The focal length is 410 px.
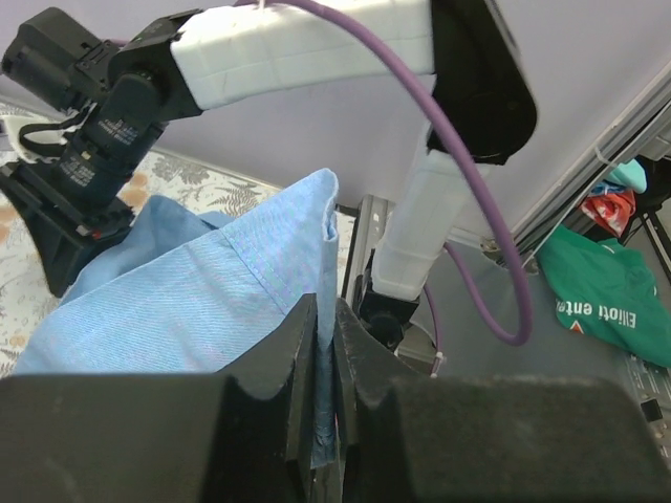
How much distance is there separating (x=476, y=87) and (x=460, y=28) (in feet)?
0.124

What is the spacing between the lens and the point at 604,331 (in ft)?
2.247

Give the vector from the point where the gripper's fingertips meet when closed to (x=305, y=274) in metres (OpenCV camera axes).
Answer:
(-0.007, -0.011, 0.011)

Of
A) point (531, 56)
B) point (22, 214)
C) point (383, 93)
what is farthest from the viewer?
point (383, 93)

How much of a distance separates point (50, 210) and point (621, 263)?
2.928 feet

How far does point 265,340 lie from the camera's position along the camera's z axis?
0.325 feet

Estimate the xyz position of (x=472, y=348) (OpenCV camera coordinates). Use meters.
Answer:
(0.220, 0.141, 0.622)

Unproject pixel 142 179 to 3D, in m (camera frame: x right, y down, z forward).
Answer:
(-0.295, -0.120, 0.651)

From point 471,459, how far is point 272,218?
14.2 cm

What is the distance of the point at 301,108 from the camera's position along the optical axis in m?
0.660

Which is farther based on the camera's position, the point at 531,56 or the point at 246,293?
the point at 531,56

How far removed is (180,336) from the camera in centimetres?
17.4

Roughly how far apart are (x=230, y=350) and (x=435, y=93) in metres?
0.206

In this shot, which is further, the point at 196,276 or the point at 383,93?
the point at 383,93

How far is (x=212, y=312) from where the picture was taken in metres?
0.174

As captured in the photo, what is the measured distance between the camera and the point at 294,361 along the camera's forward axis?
88 mm

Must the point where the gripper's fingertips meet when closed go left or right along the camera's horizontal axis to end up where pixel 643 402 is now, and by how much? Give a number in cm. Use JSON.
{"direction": "right", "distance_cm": 2.6}

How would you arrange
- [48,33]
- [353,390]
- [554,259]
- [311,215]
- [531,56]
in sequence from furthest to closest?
[554,259], [531,56], [48,33], [311,215], [353,390]

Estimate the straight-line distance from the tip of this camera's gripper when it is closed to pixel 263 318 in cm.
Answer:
3.5

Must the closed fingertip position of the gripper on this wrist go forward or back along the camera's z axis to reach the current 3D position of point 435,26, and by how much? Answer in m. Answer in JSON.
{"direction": "forward", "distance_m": 0.091}

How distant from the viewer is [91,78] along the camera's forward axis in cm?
32.0

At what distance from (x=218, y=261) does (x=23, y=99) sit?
30.00 inches

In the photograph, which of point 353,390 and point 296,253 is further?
point 296,253

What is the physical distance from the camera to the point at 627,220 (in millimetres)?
892

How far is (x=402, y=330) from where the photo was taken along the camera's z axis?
0.488 meters

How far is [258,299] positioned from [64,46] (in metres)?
0.293

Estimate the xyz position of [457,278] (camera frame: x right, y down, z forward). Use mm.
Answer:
(224, 39, 706)
